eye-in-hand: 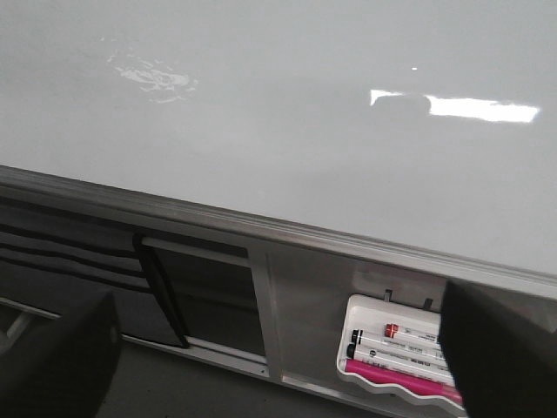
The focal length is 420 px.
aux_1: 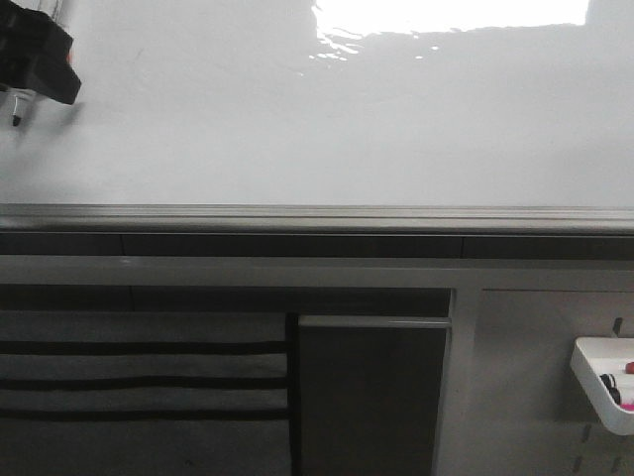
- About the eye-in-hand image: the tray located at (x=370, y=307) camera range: 454mm
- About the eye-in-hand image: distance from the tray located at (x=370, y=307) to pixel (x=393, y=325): 29mm
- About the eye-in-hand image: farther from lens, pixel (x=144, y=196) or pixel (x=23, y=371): pixel (x=144, y=196)
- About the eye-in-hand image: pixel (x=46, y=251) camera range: 568mm
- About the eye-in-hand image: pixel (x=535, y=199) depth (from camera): 300mm
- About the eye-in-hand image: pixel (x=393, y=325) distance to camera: 445mm
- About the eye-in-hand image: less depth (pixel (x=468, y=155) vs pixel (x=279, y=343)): pixel (x=468, y=155)
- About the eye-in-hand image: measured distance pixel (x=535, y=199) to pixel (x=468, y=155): 55mm
